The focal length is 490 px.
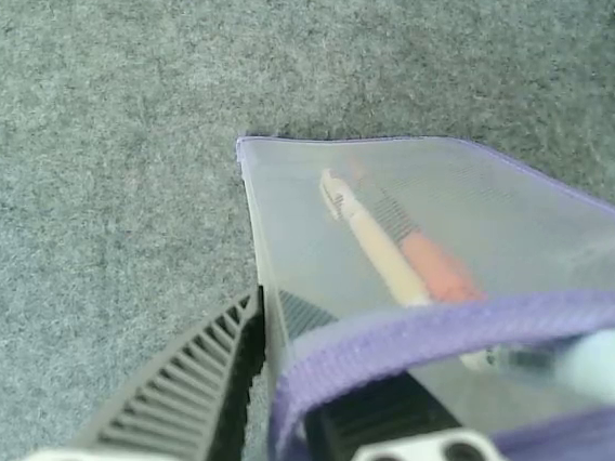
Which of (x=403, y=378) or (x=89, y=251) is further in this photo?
(x=89, y=251)

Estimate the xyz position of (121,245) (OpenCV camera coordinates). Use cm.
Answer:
(-10.4, 0.8, 27.4)

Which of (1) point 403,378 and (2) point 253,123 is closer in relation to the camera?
(1) point 403,378

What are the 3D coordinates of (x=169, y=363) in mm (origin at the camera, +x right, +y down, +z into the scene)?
(-28, 27, 99)

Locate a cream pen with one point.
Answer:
(376, 249)

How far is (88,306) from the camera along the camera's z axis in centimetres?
27.1

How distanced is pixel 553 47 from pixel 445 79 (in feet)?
0.232

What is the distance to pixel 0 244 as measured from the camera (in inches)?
10.60

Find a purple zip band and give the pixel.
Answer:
[415, 336]

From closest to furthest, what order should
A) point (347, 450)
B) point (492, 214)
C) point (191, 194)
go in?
point (347, 450)
point (492, 214)
point (191, 194)

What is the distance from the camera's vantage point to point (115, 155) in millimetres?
276

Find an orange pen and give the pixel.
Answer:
(437, 271)

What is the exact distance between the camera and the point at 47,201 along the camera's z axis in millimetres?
272

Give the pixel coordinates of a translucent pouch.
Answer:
(479,223)

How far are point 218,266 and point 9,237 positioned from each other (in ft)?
0.377

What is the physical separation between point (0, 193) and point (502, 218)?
0.892ft

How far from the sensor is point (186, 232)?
27.6cm

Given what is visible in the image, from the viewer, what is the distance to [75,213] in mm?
273

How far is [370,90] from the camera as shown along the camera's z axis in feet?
0.946

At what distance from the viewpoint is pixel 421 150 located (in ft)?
0.902
